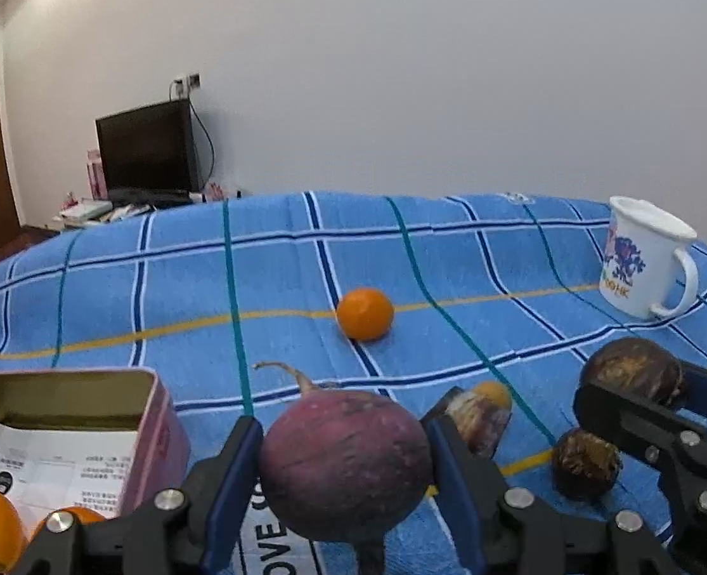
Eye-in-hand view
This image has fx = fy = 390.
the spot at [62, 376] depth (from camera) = 16 centimetres
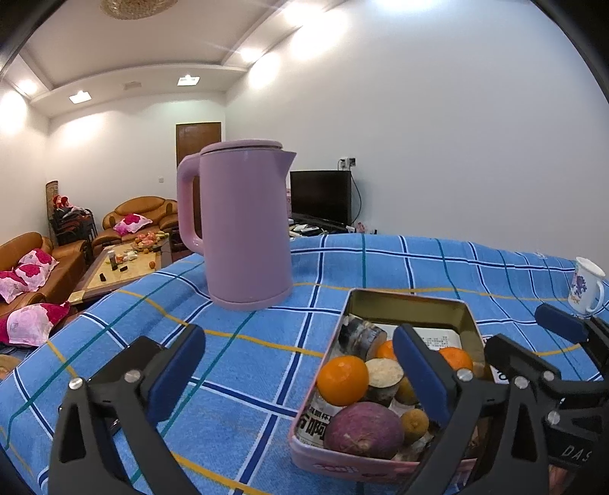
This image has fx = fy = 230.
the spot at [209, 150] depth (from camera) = 26 centimetres
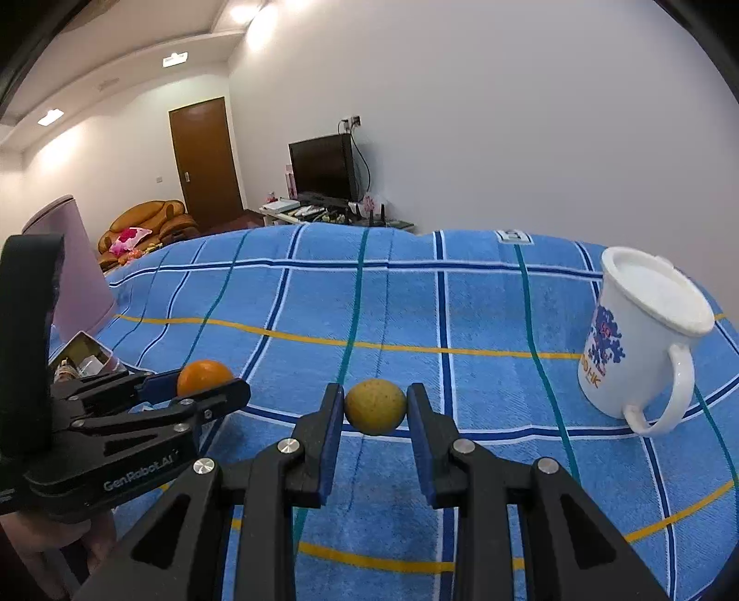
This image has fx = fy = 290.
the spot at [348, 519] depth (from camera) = 12 centimetres
